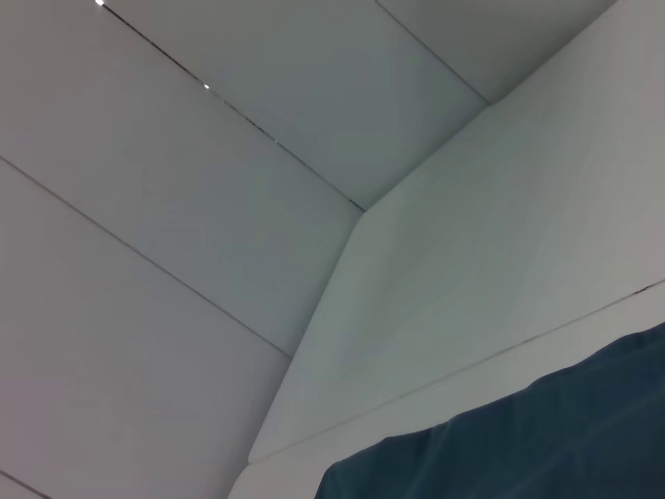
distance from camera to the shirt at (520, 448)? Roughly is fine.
Around 47 cm
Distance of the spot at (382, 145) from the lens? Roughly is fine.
Around 116 cm
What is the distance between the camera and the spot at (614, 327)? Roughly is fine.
Around 46 cm
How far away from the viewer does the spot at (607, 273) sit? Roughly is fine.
Around 51 cm
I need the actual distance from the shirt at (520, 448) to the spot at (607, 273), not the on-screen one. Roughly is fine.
Around 16 cm
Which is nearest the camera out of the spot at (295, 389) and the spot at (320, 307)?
The spot at (295, 389)
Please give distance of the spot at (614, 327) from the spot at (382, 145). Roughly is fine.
Around 75 cm
